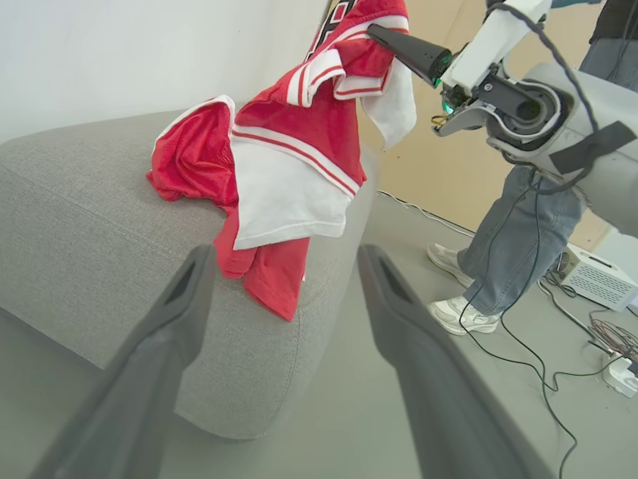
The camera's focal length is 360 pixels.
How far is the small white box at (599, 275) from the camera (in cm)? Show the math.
Actual size ~ 18.3 cm
Edges: (588, 298), (607, 260)
Size in pixels = sqrt((607 - 588)**2 + (298 - 260)**2) = 42 px
Depth = focal length * actual size / size in pixels = 360 * 18.3 / 42 = 156.9 cm
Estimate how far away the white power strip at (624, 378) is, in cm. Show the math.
Actual size ~ 10.2 cm
Edges: (611, 363), (637, 392)
Size in pixels = sqrt((637 - 611)**2 + (392 - 363)**2) = 39 px
Depth = focal length * actual size / size in pixels = 360 * 10.2 / 39 = 94.2 cm
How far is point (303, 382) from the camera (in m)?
0.460
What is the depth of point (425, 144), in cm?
162.9
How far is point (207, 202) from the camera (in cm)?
48.4
